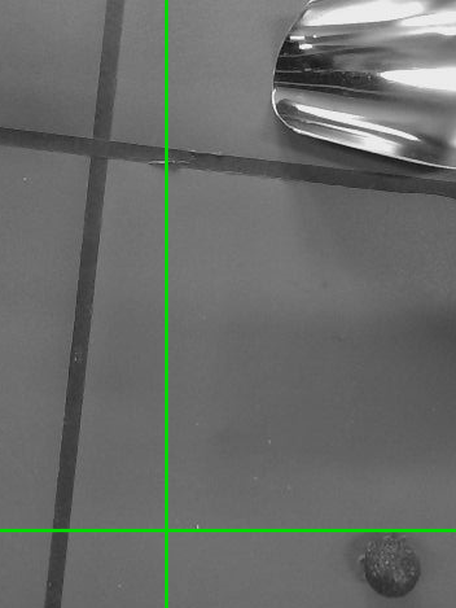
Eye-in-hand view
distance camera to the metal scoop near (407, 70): 33.2 cm
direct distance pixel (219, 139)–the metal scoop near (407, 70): 10.8 cm
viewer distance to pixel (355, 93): 33.5 cm
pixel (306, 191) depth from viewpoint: 34.9 cm
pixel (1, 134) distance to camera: 33.8 cm
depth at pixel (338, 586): 35.9 cm
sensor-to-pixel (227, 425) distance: 35.2 cm
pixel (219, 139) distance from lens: 34.5 cm
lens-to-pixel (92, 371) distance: 34.7 cm
